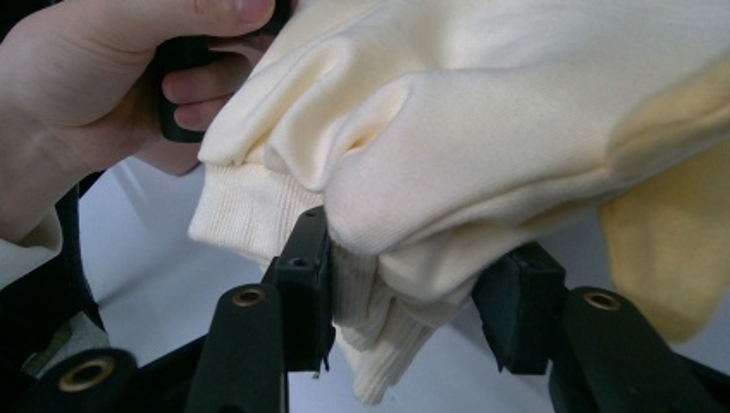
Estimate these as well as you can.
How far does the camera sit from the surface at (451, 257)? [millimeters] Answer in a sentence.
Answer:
From the lens, the surface at (451, 257) is about 80 mm away.
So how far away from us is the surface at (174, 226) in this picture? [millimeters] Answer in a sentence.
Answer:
From where the picture was taken, the surface at (174, 226) is about 313 mm away.
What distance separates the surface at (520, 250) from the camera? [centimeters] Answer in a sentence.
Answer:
Along the camera's viewing axis, the surface at (520, 250) is 8.0 cm out.
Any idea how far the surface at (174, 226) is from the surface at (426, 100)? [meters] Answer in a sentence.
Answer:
As the crow flies, the surface at (174, 226) to the surface at (426, 100) is 0.299 m.
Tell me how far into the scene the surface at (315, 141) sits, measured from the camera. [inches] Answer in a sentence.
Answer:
The z-distance from the camera to the surface at (315, 141) is 3.7 in.
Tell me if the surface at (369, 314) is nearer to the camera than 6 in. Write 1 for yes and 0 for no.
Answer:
1
